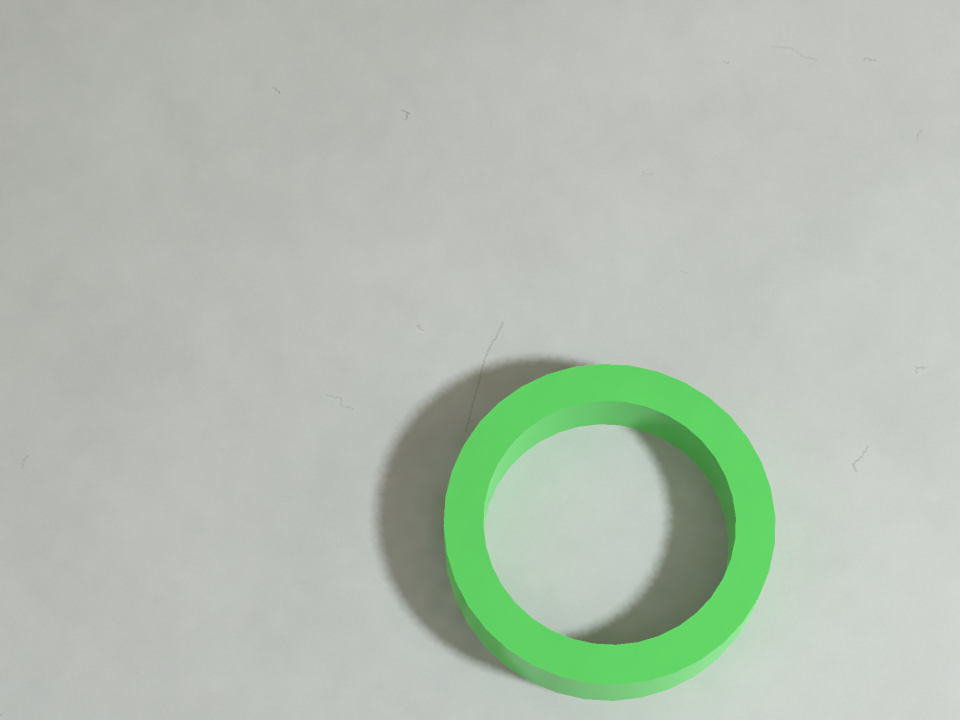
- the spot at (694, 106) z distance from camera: 86 centimeters
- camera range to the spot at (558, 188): 85 centimeters
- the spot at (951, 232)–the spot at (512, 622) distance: 20 centimeters
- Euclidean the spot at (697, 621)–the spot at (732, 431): 6 centimeters
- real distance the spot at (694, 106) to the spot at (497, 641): 20 centimeters
